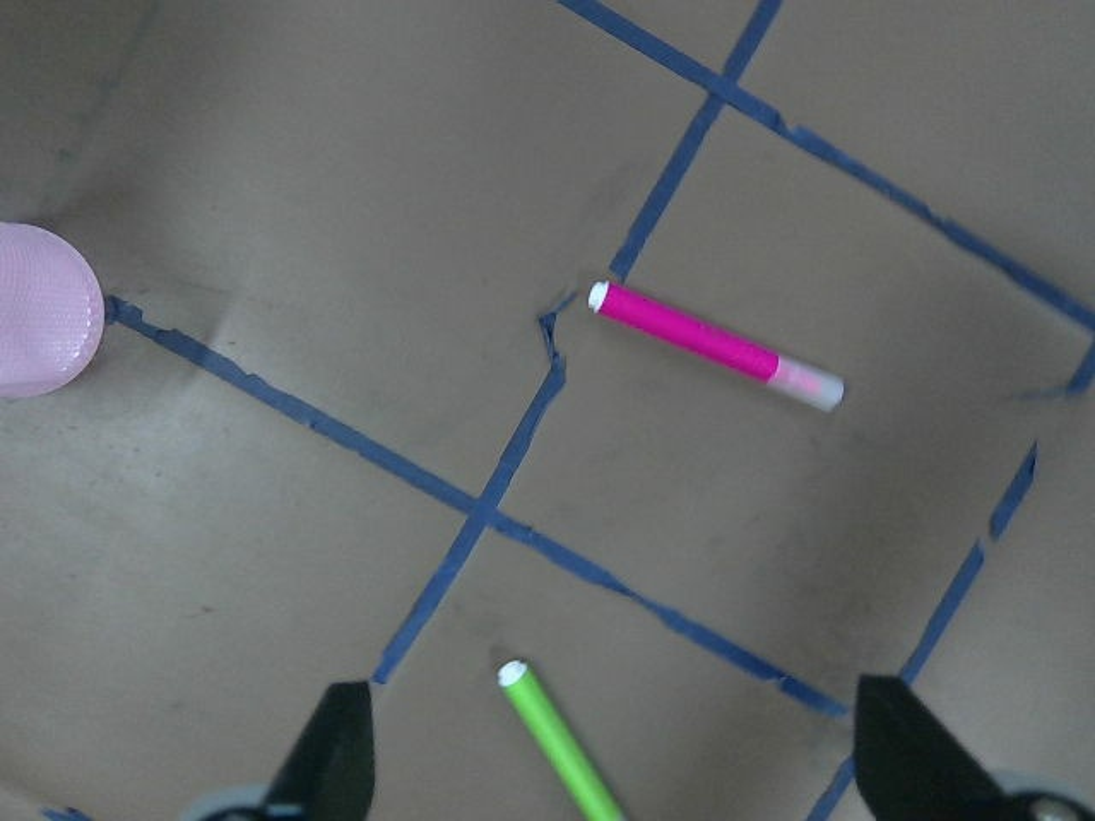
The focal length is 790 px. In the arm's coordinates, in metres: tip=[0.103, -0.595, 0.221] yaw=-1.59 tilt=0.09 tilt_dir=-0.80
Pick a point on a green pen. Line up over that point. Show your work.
Green pen: pixel (556, 744)
Going straight down, the gripper lands at: (548, 518)
Gap right in the image ~ 0.002 m
Gap up in the image ~ -0.112 m
Image right, in the arm's axes = (cos(yaw), sin(yaw)) = (cos(-1.59), sin(-1.59)) = (-0.019, -1.000)
Image up, in the arm's axes = (-sin(yaw), cos(yaw)) = (1.000, -0.019)
Move = gap right * image right + gap up * image up = 0.002 * (-0.019, -1.000) + (-0.112) * (1.000, -0.019) = (-0.112, 0.000) m
New position = tip + move = (0.103, -0.595) + (-0.112, 0.000) = (-0.009, -0.595) m
Distance to move = sqrt((-0.112)**2 + 0.000**2) = 0.112 m
Lined up before the move (within 0.02 m)? 0.112 >= 0.02, so no
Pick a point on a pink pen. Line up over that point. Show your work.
Pink pen: pixel (714, 346)
Going straight down, the gripper lands at: (548, 518)
Gap right in the image ~ 0.080 m
Gap up in the image ~ 0.082 m
Image right, in the arm's axes = (cos(yaw), sin(yaw)) = (cos(-1.59), sin(-1.59)) = (-0.019, -1.000)
Image up, in the arm's axes = (-sin(yaw), cos(yaw)) = (1.000, -0.019)
Move = gap right * image right + gap up * image up = 0.080 * (-0.019, -1.000) + 0.082 * (1.000, -0.019) = (0.080, -0.082) m
New position = tip + move = (0.103, -0.595) + (0.080, -0.082) = (0.183, -0.677) m
Distance to move = sqrt(0.080**2 + (-0.082)**2) = 0.115 m
Lined up before the move (within 0.02 m)? 0.115 >= 0.02, so no
